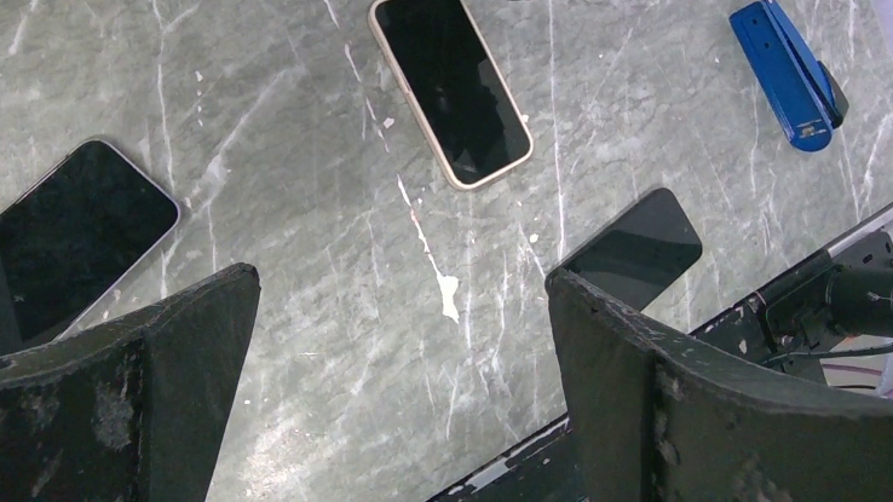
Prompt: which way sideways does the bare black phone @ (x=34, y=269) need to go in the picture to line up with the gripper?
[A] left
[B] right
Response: B

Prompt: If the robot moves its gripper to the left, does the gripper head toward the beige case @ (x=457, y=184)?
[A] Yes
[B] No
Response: B

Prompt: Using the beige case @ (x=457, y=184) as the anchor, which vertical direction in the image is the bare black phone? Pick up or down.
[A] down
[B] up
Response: A

